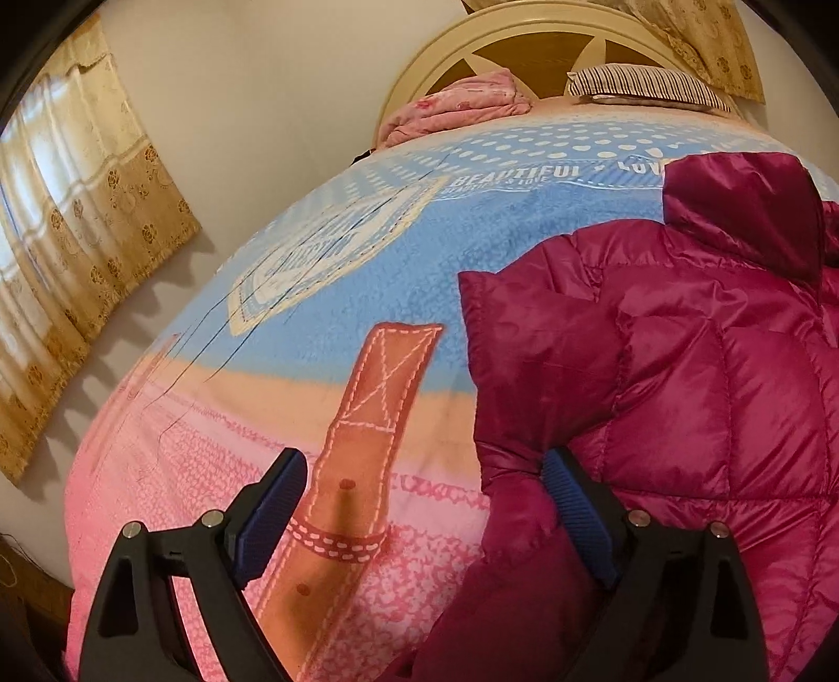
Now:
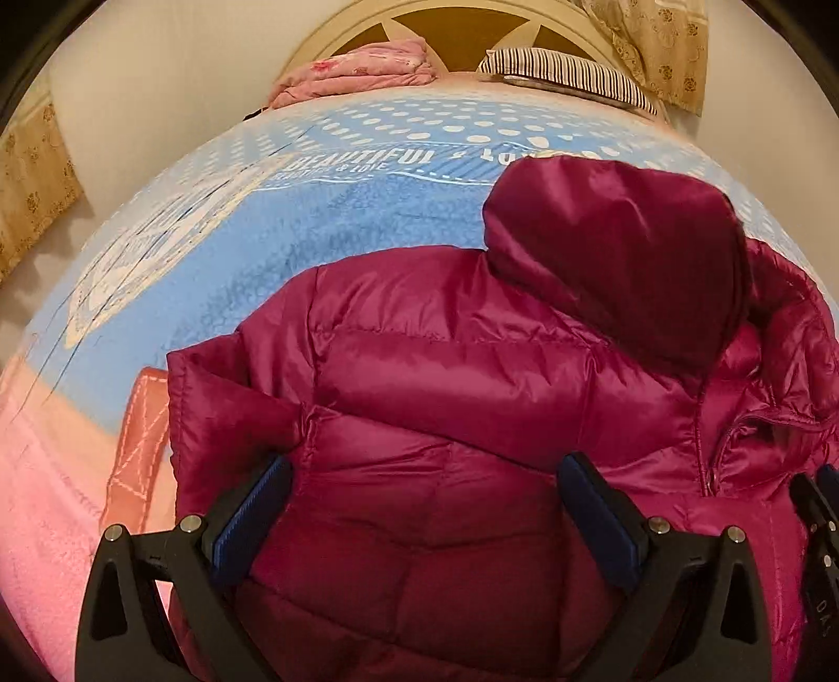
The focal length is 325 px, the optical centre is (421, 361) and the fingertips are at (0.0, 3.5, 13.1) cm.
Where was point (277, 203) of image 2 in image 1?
[467, 207]
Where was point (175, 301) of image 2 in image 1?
[392, 278]
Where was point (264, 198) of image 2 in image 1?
[448, 204]
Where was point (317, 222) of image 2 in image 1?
[519, 216]
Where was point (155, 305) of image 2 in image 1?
[363, 285]
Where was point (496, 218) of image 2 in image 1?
[675, 198]
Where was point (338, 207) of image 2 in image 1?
[530, 206]
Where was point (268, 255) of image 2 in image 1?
[485, 238]
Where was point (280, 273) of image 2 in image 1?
[506, 249]
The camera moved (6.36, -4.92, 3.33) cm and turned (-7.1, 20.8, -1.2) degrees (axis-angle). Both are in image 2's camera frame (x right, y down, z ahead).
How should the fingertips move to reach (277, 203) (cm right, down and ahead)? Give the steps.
Match in image 1: (467, 207)
Lens distortion: too large to triangulate
Depth by eye ≈ 22.4 cm
Right of the camera ≈ -11.8 cm
Down from the camera ≈ -12.9 cm
Offset = (right, down, depth) - fingertips = (-11.8, -12.9, 22.4) - (0.0, 3.5, 13.1) = (-11.8, -16.4, 9.3) cm
If I closed now, would that point be between the fingertips? no
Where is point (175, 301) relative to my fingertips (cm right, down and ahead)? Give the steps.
Match in image 1: (392, 278)
Lens distortion: too large to triangulate
Depth by eye ≈ 16.5 cm
Right of the camera ≈ -16.1 cm
Down from the camera ≈ -3.9 cm
Offset = (right, down, depth) - fingertips = (-16.1, -3.9, 16.5) - (0.0, 3.5, 13.1) = (-16.1, -7.4, 3.4) cm
If I closed now, would that point be between the fingertips? no
